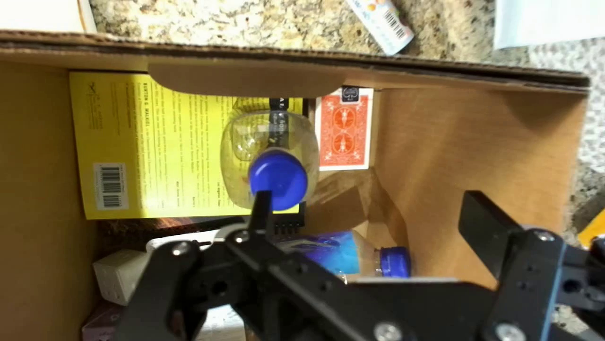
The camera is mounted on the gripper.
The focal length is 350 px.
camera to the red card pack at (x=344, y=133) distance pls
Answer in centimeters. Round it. 39 centimeters
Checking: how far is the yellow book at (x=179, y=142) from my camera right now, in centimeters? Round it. 33 centimeters
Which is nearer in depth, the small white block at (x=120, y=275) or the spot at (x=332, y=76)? The spot at (x=332, y=76)
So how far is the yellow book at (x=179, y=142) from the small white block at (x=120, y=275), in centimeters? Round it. 14 centimeters
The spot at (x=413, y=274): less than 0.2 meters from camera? No
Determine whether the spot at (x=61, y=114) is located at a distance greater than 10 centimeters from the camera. Yes
